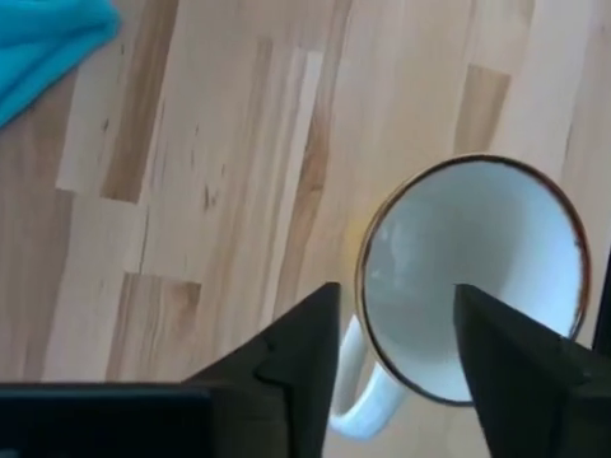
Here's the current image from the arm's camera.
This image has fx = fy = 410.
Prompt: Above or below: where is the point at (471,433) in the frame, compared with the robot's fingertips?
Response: below

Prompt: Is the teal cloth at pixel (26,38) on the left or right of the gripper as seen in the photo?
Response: left

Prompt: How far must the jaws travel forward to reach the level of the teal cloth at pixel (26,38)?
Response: 11.6 cm

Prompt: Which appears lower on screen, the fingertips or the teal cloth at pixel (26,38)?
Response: the fingertips

